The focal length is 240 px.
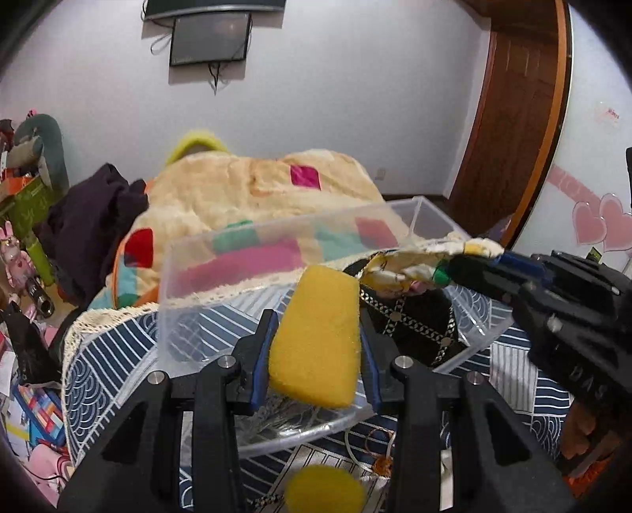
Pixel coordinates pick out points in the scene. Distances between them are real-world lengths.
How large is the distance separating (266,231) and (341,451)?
0.604 feet

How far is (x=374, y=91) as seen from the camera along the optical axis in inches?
50.90

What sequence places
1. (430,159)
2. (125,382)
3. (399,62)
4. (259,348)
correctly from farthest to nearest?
(430,159) > (399,62) > (125,382) > (259,348)

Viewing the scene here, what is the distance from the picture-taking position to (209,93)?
98.6 cm

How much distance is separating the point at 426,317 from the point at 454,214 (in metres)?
2.260

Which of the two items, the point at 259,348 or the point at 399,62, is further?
the point at 399,62

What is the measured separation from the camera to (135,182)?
1.836 ft

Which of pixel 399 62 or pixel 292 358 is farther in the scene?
pixel 399 62

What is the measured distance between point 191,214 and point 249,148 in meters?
0.962

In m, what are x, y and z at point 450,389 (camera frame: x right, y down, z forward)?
(0.045, 0.045, 0.064)

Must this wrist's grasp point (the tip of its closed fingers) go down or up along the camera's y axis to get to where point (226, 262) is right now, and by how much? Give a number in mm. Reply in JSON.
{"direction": "up", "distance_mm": 29}

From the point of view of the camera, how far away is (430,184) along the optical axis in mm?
2029

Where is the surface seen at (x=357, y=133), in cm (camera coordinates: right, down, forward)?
(27.7, -82.0, 147.0)

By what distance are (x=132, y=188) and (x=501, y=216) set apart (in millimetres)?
2293

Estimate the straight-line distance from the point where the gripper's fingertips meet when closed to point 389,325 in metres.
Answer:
0.079

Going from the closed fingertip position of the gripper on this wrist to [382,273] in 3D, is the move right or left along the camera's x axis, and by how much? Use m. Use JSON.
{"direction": "right", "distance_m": 0.038}

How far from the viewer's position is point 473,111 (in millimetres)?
1567

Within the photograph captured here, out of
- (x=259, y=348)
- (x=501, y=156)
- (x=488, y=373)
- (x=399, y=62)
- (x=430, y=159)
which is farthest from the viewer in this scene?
(x=430, y=159)

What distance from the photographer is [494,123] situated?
4.608 feet

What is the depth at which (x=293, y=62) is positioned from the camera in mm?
1028

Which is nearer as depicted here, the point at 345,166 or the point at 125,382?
the point at 125,382

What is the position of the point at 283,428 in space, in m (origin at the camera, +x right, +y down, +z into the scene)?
(-0.023, 0.122, 0.138)

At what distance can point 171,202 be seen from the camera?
19.87 inches

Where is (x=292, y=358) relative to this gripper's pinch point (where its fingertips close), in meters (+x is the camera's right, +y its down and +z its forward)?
(-0.009, 0.005, -0.043)

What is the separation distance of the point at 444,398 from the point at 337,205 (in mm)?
558

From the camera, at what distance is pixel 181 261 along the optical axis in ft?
0.587

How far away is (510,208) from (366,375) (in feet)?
6.891
